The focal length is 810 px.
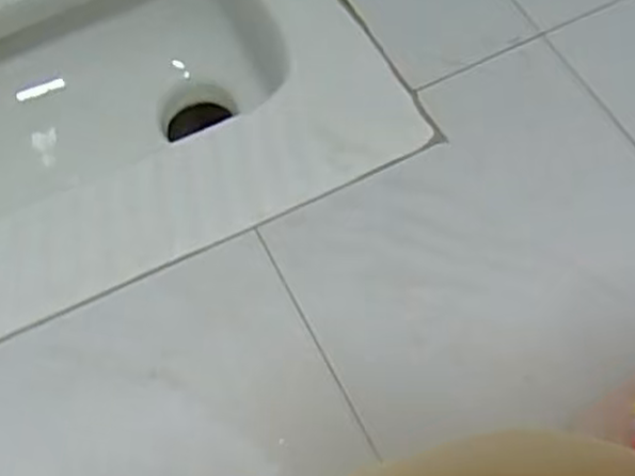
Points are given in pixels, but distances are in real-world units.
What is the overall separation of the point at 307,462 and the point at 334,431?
30 mm

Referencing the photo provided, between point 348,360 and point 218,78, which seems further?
point 218,78

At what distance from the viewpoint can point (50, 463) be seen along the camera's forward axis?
54.6cm

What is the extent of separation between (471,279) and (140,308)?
255 mm

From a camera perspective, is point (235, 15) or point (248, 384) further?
point (235, 15)

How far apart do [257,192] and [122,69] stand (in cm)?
30.0

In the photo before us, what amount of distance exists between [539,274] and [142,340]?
0.307 metres

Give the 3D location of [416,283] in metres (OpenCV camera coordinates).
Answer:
(0.075, 0.035, 0.640)

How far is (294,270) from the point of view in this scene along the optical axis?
24.70 inches

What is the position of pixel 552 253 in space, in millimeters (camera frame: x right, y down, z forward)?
(181, 12, 659)

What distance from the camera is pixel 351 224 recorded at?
0.650 metres

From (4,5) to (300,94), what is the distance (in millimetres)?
321

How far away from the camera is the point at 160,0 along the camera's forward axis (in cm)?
79.6

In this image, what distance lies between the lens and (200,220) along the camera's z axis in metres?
0.652

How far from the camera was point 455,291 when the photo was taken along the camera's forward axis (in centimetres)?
64.1

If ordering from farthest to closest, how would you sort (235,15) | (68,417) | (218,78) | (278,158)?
1. (218,78)
2. (235,15)
3. (278,158)
4. (68,417)

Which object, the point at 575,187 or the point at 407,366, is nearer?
the point at 407,366

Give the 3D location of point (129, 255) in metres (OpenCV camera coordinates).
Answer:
(-0.153, 0.015, 0.652)

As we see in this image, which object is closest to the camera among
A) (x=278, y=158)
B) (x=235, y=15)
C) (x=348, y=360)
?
(x=348, y=360)

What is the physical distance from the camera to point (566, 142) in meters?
0.702

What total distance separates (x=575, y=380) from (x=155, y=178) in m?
0.355

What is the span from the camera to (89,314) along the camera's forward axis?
1.978ft

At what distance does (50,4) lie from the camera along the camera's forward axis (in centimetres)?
78.0
